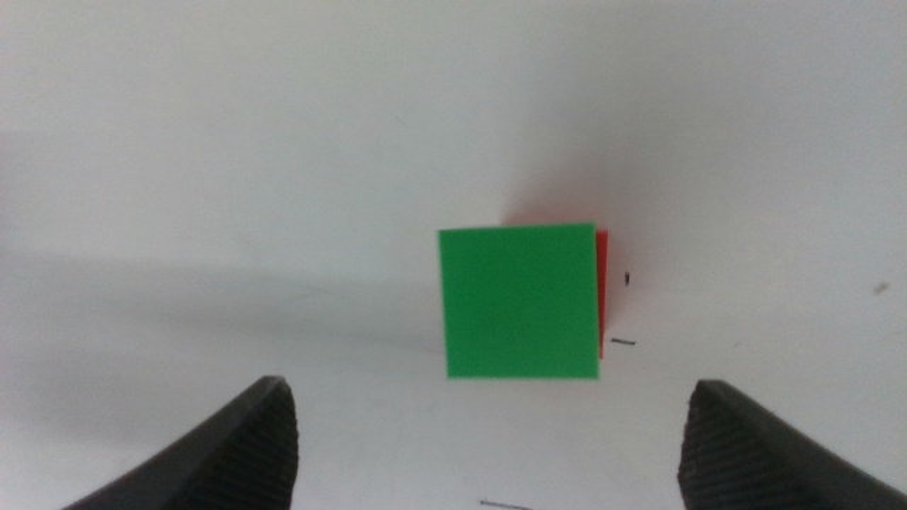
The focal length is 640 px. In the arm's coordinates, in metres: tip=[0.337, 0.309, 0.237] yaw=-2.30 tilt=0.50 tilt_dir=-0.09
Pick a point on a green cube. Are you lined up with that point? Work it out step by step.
Green cube: at (520, 303)
Spot straight below the gripper: (567, 360)
Gap right in the picture ≈ -0.016 m
Gap up in the picture ≈ 0.019 m
Picture right, in the arm's axes = (cos(yaw), sin(yaw)) = (cos(-2.30), sin(-2.30)) = (-0.666, -0.746)
Picture up, in the arm's axes = (-sin(yaw), cos(yaw)) = (0.746, -0.666)
Move = gap right · picture right + gap up · picture up = -0.016 · (-0.666, -0.746) + 0.019 · (0.746, -0.666) = (0.025, -0.001) m
Target = tip + move = (0.337, 0.309) + (0.025, -0.001) = (0.362, 0.308) m
Distance to move = √(0.025² + (-0.001)²) = 0.025 m
Lined up (within 0.02 m)? 0.025 ≥ 0.02, so no
